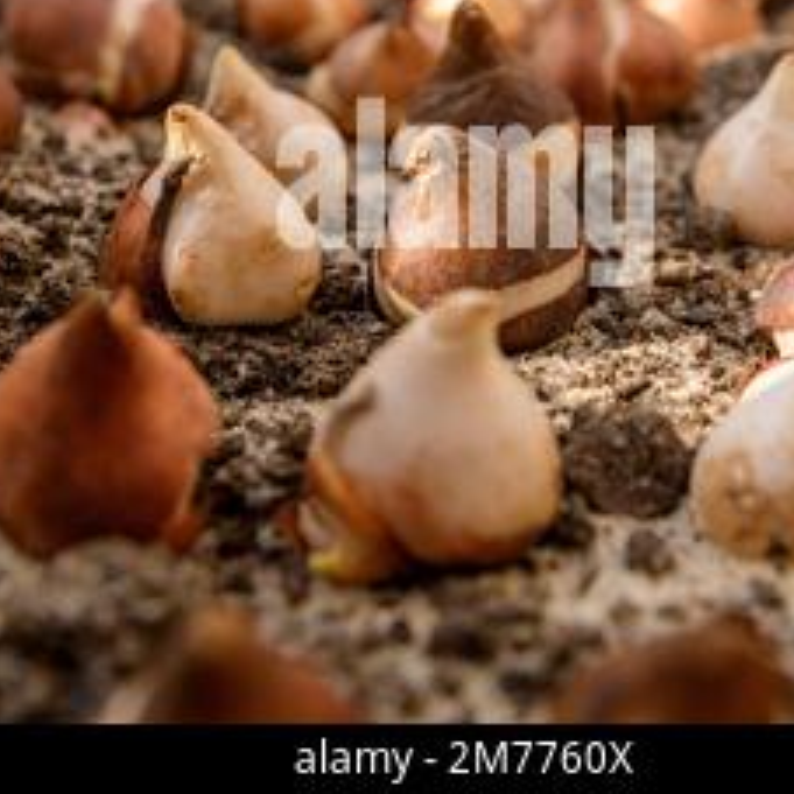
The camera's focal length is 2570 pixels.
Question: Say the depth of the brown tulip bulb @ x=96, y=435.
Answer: Close to 41.8 cm.

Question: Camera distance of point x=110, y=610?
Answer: Somewhere near 40.6 cm.

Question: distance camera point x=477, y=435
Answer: It's roughly 42.1 cm from the lens.

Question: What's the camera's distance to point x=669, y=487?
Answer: 45.6 cm or so.

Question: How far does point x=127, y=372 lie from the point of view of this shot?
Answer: About 41.9 cm from the camera.

